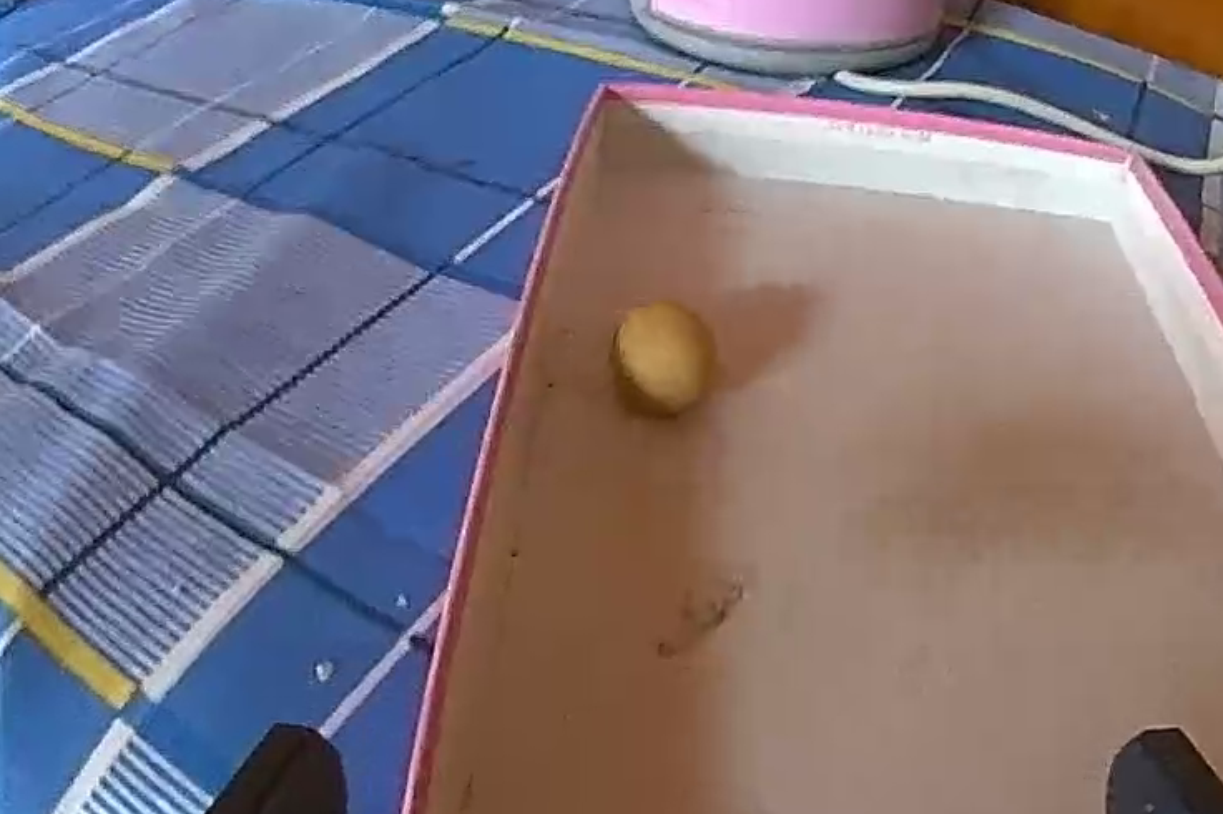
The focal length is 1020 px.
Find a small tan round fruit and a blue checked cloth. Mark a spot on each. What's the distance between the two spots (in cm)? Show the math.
Small tan round fruit: at (662, 348), depth ~ 23.0 cm
Blue checked cloth: at (62, 371), depth ~ 23.8 cm
Difference in the image plane ~ 16.7 cm
Depth difference = 23.8 - 23.0 = 0.8 cm
Total distance = sqrt(difference in the image plane**2 + depth difference**2) = sqrt(16.7**2 + 0.8**2) = 16.7 cm
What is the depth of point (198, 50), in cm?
40.5
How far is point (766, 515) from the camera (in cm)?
22.3
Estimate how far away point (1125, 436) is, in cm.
25.4
